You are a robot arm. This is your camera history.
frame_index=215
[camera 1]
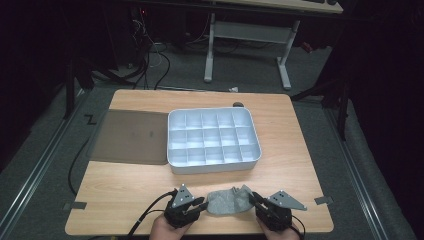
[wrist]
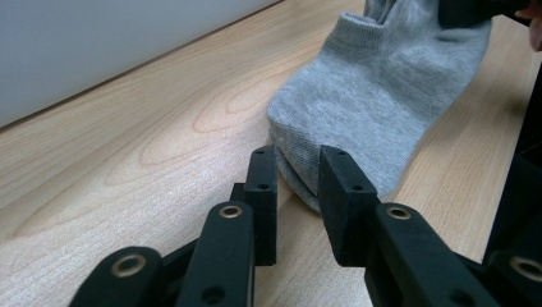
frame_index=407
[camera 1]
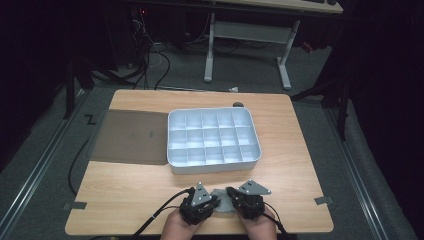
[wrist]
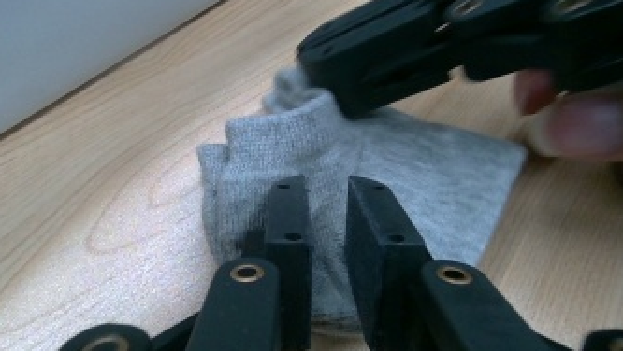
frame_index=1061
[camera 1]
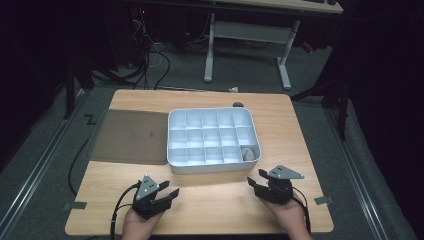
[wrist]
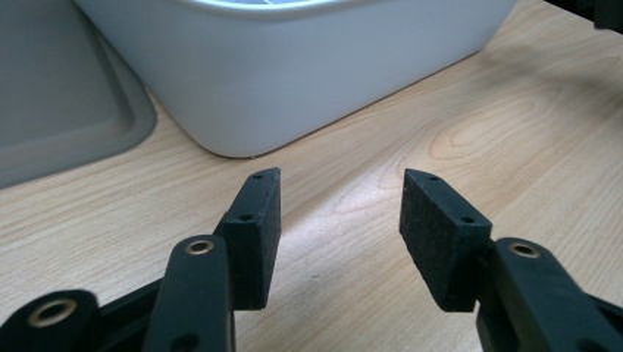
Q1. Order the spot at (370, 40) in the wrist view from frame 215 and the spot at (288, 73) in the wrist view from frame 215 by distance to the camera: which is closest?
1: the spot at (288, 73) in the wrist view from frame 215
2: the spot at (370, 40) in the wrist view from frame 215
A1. 2

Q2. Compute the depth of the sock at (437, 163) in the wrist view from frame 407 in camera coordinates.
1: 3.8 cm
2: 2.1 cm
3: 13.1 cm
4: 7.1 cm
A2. 3

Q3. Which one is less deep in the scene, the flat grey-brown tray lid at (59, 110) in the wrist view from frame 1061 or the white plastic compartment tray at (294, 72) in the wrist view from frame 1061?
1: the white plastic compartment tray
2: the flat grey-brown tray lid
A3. 1

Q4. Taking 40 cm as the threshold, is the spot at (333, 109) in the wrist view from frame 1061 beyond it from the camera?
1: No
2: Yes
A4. 1

